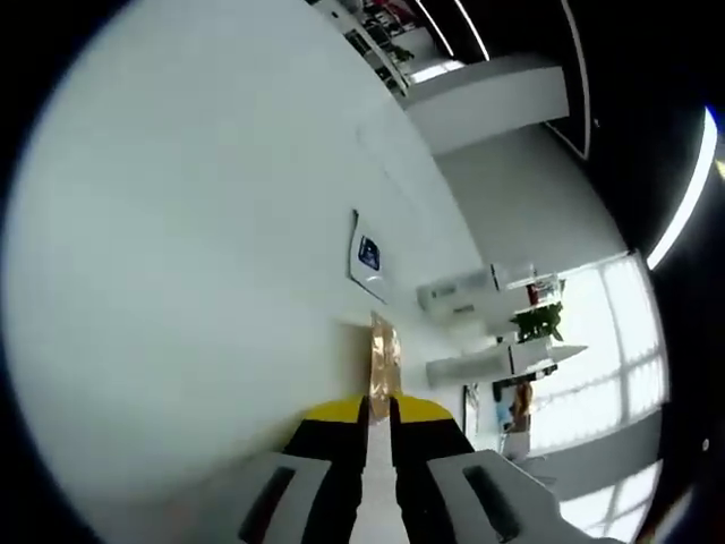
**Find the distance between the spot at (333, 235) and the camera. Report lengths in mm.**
The camera is 210 millimetres from the spot at (333, 235).

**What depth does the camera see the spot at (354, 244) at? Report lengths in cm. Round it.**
Close to 23 centimetres.

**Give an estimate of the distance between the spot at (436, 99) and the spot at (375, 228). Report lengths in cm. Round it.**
Estimated: 256 centimetres.

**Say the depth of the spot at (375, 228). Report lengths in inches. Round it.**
Roughly 11 inches.

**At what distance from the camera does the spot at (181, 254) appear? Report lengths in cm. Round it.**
It's 9 centimetres away.

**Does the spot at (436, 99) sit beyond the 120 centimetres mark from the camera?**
Yes.

